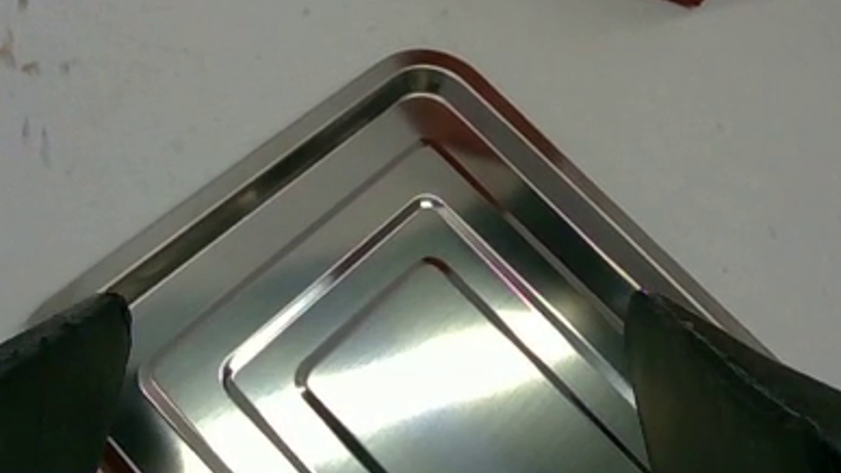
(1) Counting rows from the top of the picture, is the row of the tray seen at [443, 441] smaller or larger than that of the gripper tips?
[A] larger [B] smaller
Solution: [A] larger
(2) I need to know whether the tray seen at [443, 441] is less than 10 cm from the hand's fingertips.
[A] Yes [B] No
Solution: [B] No
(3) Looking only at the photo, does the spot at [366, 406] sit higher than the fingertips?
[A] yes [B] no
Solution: [B] no
